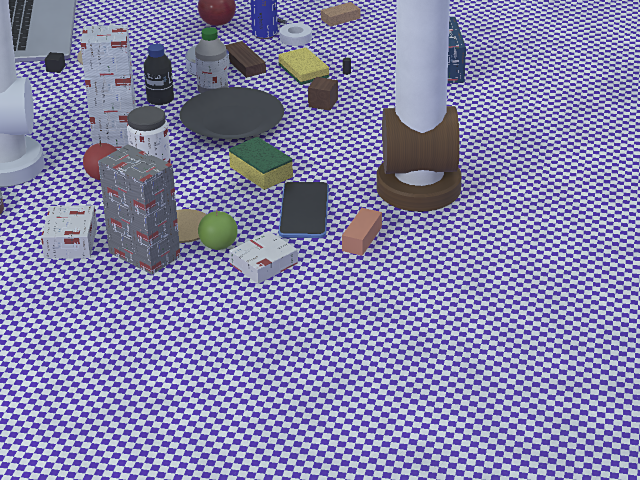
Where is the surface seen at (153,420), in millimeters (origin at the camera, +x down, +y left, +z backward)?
(248, 229, -1984)

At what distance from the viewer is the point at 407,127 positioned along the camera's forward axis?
2349 mm

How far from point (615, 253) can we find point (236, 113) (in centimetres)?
77.4

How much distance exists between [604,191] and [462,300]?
0.402 meters

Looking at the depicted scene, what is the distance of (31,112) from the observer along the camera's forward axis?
8.159 ft

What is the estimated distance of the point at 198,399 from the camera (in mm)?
2019

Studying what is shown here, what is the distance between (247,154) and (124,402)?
619 millimetres

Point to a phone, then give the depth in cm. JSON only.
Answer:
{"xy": [304, 210], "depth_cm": 239.5}

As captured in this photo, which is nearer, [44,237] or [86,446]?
[86,446]

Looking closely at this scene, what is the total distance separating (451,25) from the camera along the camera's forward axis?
2.800 m

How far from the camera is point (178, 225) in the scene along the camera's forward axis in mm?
2371

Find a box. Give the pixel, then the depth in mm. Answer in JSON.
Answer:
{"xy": [340, 14], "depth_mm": 2970}

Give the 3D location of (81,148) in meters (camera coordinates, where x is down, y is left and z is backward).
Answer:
(-0.164, 0.428, -2.586)

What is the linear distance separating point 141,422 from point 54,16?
1286 mm

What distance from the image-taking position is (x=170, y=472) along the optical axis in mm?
1899

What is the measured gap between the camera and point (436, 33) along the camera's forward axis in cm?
226.5

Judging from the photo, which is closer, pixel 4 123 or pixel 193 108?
pixel 4 123

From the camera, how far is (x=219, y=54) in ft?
8.850

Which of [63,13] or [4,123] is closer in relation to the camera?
[4,123]
